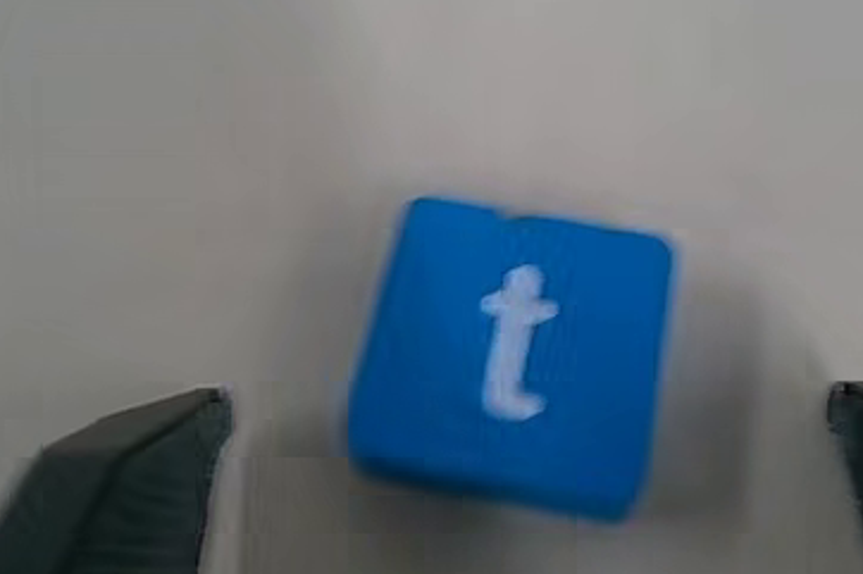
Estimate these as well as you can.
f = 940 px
The true width of the blue block at (508, 372) is 3.2 centimeters.
The image puts the blue block at (508, 372) at a depth of 10.3 centimeters.
